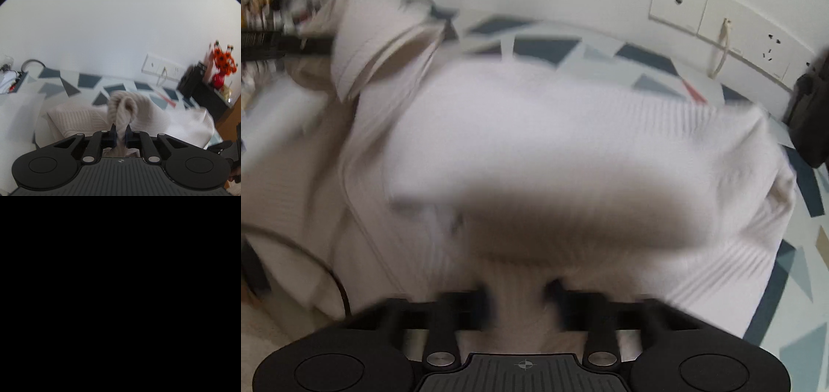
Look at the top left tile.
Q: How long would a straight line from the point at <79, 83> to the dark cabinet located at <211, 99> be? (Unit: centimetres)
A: 71.9
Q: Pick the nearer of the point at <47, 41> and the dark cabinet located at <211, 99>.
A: point at <47, 41>
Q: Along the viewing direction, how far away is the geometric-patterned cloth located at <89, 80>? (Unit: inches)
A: 17.4
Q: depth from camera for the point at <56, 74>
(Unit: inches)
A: 16.2
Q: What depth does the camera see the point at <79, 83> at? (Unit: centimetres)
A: 41.0
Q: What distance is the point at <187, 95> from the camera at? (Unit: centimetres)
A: 60.2
